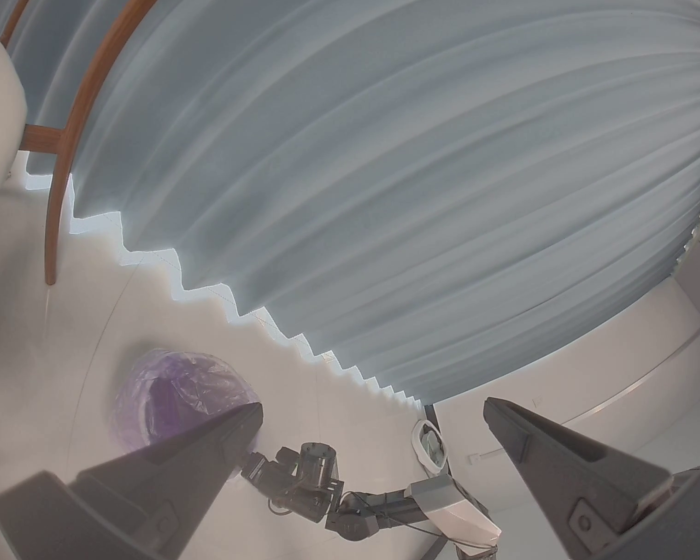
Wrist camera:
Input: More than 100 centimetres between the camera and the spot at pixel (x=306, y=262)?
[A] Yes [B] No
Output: [B] No
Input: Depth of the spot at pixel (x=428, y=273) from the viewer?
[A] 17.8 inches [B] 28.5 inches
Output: [B] 28.5 inches
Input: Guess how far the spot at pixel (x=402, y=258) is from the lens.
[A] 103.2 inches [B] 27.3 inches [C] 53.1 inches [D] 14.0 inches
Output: [B] 27.3 inches
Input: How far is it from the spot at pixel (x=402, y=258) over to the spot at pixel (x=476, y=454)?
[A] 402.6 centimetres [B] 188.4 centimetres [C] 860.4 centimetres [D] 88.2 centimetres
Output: [B] 188.4 centimetres
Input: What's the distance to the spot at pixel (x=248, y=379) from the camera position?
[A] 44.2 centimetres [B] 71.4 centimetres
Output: [B] 71.4 centimetres
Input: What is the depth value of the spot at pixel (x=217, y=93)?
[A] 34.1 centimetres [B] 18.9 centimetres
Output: [A] 34.1 centimetres
